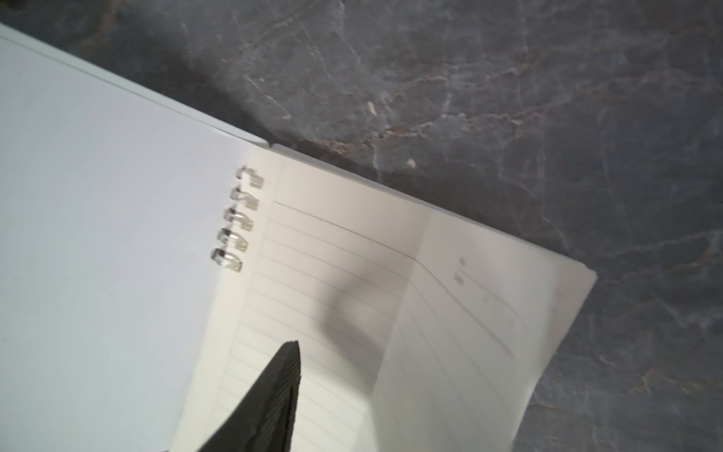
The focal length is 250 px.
How far is the notebook seen at (395, 275) from where the fingertips are?
(a) 39 mm (b) 84 mm
Answer: (a)
